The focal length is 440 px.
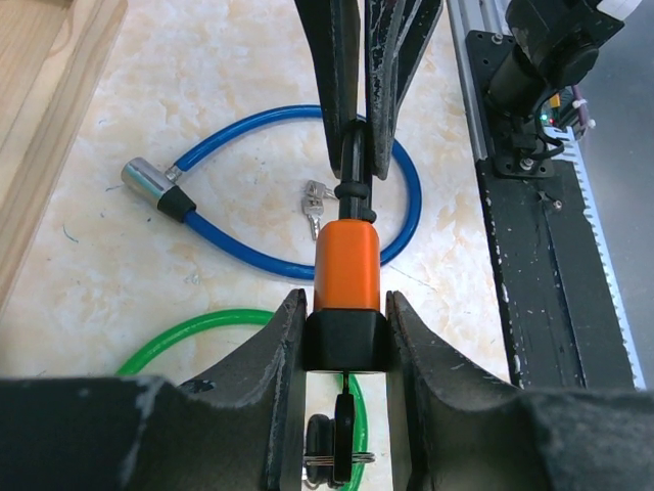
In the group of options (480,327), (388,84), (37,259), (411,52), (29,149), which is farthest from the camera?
(480,327)

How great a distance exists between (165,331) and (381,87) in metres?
0.26

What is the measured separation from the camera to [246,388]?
0.07m

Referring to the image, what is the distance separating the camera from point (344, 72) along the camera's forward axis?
0.442 feet

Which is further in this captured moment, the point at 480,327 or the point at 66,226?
the point at 480,327

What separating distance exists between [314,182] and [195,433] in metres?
0.37

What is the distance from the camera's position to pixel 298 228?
15.25 inches

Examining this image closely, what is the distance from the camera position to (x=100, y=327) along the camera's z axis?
32.8 centimetres

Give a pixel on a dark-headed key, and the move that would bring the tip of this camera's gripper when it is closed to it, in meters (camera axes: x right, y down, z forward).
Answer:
(342, 440), offset (-0.003, 0.033, -0.030)

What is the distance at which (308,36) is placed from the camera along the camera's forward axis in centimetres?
13.3

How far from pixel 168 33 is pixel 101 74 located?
0.260 feet

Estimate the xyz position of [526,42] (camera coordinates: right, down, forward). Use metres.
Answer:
(0.180, -0.183, 0.388)

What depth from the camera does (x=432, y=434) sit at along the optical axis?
0.06 meters

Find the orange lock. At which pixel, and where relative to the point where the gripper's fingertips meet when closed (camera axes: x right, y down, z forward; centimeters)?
[347, 266], offset (-0.2, -1.4, -2.9)

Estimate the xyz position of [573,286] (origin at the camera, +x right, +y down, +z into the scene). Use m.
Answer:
(0.238, 0.040, 0.412)

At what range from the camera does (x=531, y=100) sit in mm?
443

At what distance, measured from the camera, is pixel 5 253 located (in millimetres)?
310

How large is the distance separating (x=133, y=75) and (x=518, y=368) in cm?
43.7

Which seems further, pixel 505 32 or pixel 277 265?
pixel 505 32
